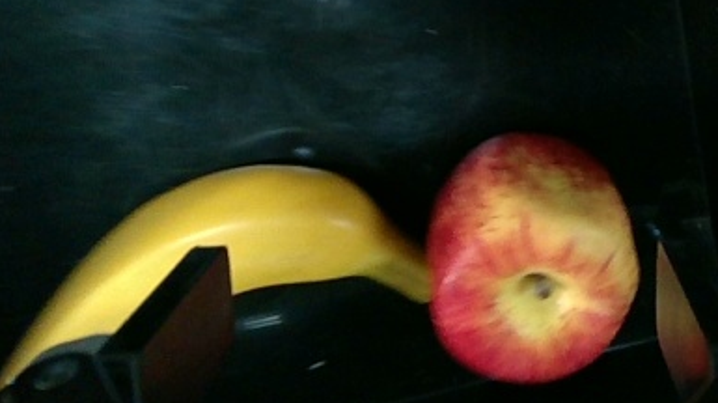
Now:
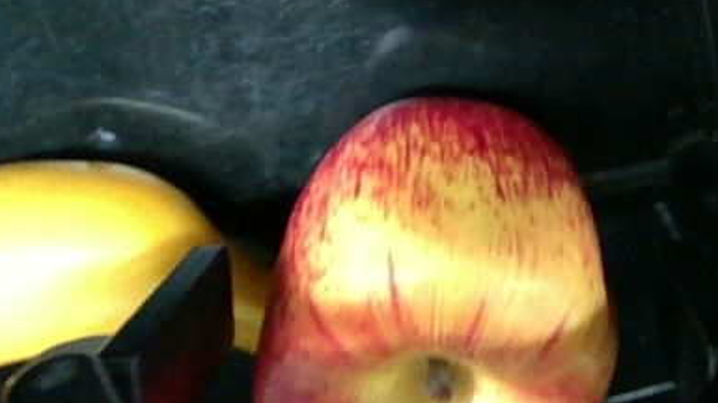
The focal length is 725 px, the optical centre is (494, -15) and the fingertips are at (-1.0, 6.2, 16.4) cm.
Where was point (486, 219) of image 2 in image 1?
[568, 198]
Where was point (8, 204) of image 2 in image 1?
[269, 186]
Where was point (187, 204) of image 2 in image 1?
[365, 192]
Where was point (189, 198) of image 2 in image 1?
[364, 190]
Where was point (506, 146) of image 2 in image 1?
[573, 161]
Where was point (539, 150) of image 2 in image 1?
[591, 164]
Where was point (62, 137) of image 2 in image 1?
[275, 151]
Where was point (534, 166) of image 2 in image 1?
[590, 173]
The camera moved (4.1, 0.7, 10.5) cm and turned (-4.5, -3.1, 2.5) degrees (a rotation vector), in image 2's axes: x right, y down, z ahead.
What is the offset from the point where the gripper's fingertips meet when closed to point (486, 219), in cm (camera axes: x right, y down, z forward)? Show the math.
In image 1: (568, 198)
Lens distortion: small
Corrected for the turn = (568, 198) rotated by (4.5, 3.1, -2.5) degrees = (614, 135)
Disparity in x = 614 − 486 = 128 px
Pixels from centre = 614 − 494 = 120 px
Depth = (focal length × move right − pixels from centre × move ahead) ÷ disparity = (725 × 4.1 − 120 × 10.5) ÷ 128 = (2972.5 − 1260) ÷ 128 = 1712.5 ÷ 128 = 13.4 cm
Right of the camera = (x − centre x) × depth ÷ focal length = (486 − 494) × 13.4 ÷ 725 = -0.1 cm
Down from the camera = (y − centre y) × depth ÷ focal length = (219 − (-15)) × 13.4 ÷ 725 = 4.3 cm
Offset = (right, down, depth) − fingertips = (-0.1, 4.3, 13.4) − (-1.0, 6.2, 16.4) = (0.9, -1.9, -3.0) cm
Between the fingers? no
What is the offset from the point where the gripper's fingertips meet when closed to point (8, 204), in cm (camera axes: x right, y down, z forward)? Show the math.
In image 1: (269, 186)
Lens distortion: small
Corrected for the turn = (269, 186) rotated by (4.5, 3.1, -2.5) degrees = (322, 132)
Disparity in x = 322 − 8 = 314 px
Pixels from centre = 322 − 494 = -172 px
Depth = (focal length × move right − pixels from centre × move ahead) ÷ disparity = (725 × 4.1 − (-172) × 10.5) ÷ 314 = (2972.5 − (-1806)) ÷ 314 = 4778.5 ÷ 314 = 15.2 cm
Right of the camera = (x − centre x) × depth ÷ focal length = (8 − 494) × 15.2 ÷ 725 = -10.2 cm
Down from the camera = (y − centre y) × depth ÷ focal length = (204 − (-15)) × 15.2 ÷ 725 = 4.6 cm
Offset = (right, down, depth) − fingertips = (-10.2, 4.6, 15.2) − (-1.0, 6.2, 16.4) = (-9.2, -1.6, -1.2) cm
Between the fingers? no
